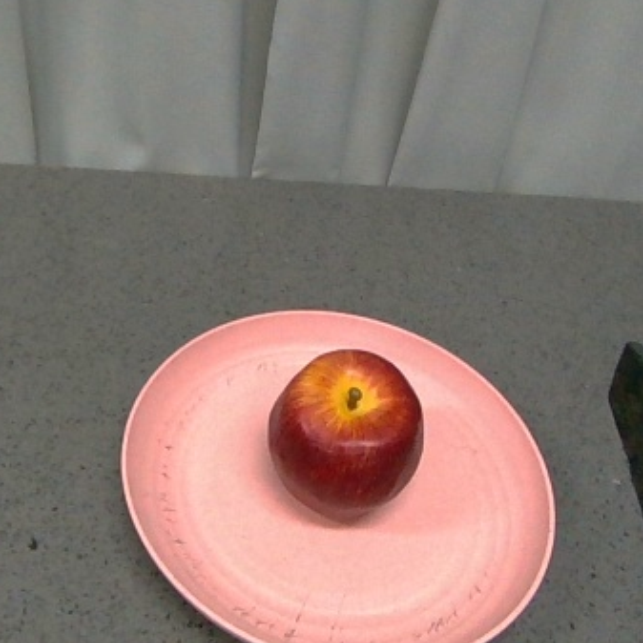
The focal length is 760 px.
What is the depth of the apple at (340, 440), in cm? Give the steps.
Actual size ≈ 8.2 cm
Opposite edges: (289, 491), (404, 377)
Apparent size = √((404 − 289)² + (491 − 377)²) = 162 px
Depth = focal length × actual size / apparent size = 760 × 8.2 / 162 = 38.5 cm
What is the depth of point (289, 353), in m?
0.493
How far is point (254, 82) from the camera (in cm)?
66.8
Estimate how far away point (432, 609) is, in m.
0.363
